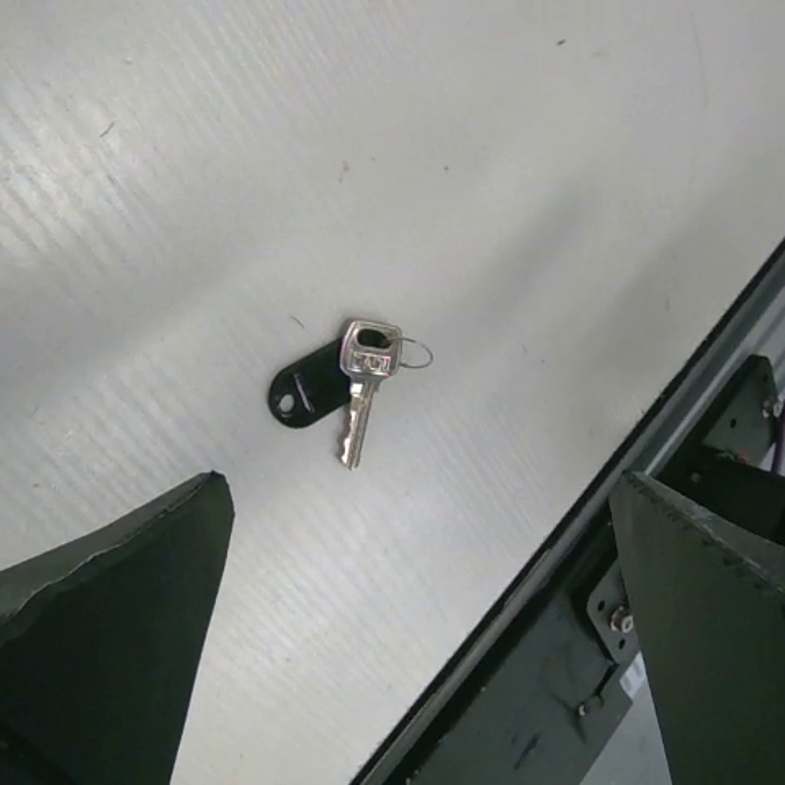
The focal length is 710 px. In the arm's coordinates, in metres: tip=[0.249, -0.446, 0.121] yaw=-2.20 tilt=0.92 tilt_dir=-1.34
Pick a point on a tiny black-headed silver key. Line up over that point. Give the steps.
Tiny black-headed silver key: pixel (360, 376)
Spot straight below the gripper: (219, 402)
Gap right in the image: about 0.052 m
Gap up in the image: about 0.002 m
Image right, in the arm's axes = (cos(yaw), sin(yaw)) = (cos(-2.20), sin(-2.20)) = (-0.589, -0.808)
Image up, in the arm's axes = (-sin(yaw), cos(yaw)) = (0.808, -0.589)
Move = gap right * image right + gap up * image up = 0.052 * (-0.589, -0.808) + 0.002 * (0.808, -0.589) = (-0.029, -0.043) m
New position = tip + move = (0.249, -0.446) + (-0.029, -0.043) = (0.220, -0.489) m
Distance to move = sqrt((-0.029)^2 + (-0.043)^2) = 0.052 m
Lined up to begin with (within 0.02 m)? 0.052 >= 0.02, so no
